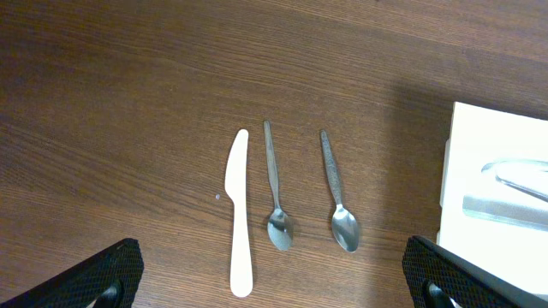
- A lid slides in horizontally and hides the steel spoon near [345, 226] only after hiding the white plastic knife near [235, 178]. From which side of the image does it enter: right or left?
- left
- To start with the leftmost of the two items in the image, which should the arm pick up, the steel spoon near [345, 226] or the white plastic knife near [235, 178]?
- the white plastic knife
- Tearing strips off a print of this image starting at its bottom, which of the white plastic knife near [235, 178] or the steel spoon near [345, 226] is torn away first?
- the steel spoon
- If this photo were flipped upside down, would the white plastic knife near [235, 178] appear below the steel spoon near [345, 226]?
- yes
